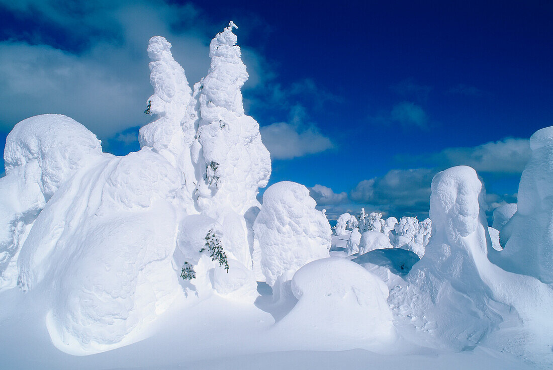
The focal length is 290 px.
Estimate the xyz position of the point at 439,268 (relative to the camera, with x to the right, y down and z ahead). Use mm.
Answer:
(6414, 3281, 11383)

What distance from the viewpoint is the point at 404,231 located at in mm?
46781

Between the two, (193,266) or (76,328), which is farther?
(193,266)

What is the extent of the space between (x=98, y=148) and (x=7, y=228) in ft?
15.1

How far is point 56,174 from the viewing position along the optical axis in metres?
12.2

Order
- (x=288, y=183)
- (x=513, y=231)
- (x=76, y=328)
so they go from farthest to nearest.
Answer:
(x=288, y=183)
(x=513, y=231)
(x=76, y=328)

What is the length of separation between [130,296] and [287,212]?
292 inches

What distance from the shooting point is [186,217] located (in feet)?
40.5

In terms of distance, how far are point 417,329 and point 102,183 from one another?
12958 mm

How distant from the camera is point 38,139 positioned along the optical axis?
1241 centimetres

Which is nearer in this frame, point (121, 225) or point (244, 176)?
point (121, 225)

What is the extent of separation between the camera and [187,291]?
38.1 ft

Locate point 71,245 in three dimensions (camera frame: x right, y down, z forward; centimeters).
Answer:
(-745, 220, 1050)

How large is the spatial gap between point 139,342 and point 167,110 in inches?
459

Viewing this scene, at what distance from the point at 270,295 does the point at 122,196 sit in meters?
8.11

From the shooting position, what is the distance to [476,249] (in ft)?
34.9

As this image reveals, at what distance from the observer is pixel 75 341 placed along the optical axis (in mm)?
8758

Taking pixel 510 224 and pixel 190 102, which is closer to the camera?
pixel 510 224

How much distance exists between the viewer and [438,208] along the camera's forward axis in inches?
455

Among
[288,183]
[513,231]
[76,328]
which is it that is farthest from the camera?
[288,183]

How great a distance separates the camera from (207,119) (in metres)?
15.4

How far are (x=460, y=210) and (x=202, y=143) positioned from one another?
39.6 feet

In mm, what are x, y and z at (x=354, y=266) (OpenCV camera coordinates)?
(2905, 3036, 10727)
